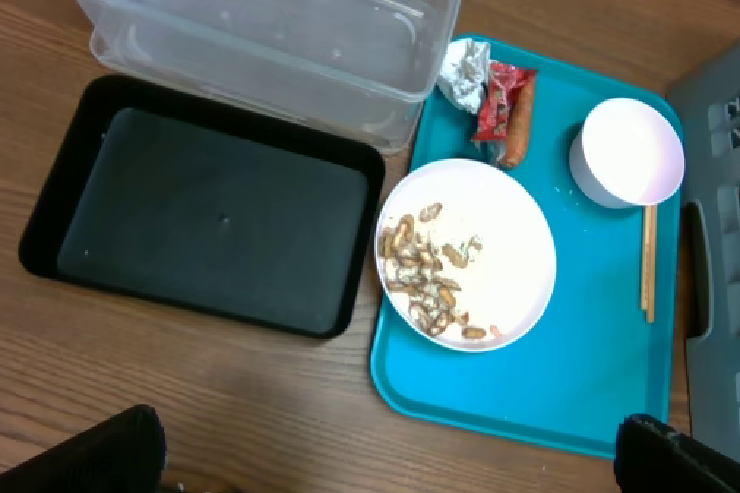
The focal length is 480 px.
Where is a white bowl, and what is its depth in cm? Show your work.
Location: (489, 205)
Opposite edges: (396, 186), (534, 324)
Apparent size = sqrt((534 - 396)^2 + (324 - 186)^2) = 195 px
True size ≈ 18.5 cm
Depth = focal length * true size / apparent size = 480 * 18.5 / 195 = 45.5 cm
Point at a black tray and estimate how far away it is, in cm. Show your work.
Location: (206, 205)
Opposite edges: (179, 305), (227, 107)
Apparent size = sqrt((227 - 179)^2 + (305 - 107)^2) = 204 px
True size ≈ 18.9 cm
Depth = focal length * true size / apparent size = 480 * 18.9 / 204 = 44.5 cm
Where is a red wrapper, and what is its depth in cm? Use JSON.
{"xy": [509, 78], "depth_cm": 50.2}
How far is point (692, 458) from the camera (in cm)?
7.3
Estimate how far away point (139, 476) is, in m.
0.087
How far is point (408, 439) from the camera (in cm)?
43.0
